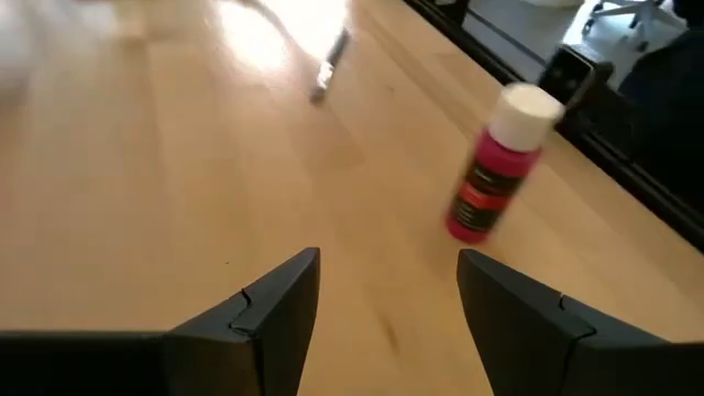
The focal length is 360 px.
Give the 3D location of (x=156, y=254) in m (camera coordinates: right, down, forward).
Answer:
(-0.117, 0.031, 0.208)

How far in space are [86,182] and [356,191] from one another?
18.3 centimetres

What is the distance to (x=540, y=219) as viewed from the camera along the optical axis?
252 millimetres

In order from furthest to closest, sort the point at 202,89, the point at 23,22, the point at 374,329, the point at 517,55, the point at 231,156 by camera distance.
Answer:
1. the point at 517,55
2. the point at 23,22
3. the point at 202,89
4. the point at 231,156
5. the point at 374,329

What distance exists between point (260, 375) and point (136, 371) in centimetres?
2.9

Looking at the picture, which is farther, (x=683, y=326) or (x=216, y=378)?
(x=683, y=326)

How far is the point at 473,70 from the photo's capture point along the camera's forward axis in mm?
383

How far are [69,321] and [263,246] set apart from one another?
0.102m

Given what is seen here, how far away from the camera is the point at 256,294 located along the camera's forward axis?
0.242 feet

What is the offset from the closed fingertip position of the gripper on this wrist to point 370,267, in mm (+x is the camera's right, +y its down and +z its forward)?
(-1, 21, 105)

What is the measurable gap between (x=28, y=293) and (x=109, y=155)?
107mm

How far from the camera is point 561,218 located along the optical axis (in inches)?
10.02

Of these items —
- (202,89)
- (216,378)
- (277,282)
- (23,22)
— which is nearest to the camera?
(216,378)

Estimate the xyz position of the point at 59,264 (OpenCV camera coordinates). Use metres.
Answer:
(-0.166, 0.035, 0.198)

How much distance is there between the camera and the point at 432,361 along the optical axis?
0.182 metres

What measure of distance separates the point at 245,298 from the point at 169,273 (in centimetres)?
15.5

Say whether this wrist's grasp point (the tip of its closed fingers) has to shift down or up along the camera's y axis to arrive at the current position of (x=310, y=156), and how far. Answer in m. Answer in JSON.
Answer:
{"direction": "up", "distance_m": 0.053}

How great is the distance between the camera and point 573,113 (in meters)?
0.322

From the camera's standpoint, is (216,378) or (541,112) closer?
(216,378)

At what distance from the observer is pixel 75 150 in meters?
0.255

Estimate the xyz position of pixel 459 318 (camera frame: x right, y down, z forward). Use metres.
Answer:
(0.058, 0.065, 0.199)

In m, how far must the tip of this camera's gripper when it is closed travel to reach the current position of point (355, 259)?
0.110

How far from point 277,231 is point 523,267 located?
157mm

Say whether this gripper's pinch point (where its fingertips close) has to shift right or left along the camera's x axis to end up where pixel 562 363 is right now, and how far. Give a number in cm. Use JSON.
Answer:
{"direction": "right", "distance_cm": 2.5}

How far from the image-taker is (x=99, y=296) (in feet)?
0.617

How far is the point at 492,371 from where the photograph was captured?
0.085m

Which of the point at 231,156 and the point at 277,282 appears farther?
the point at 231,156
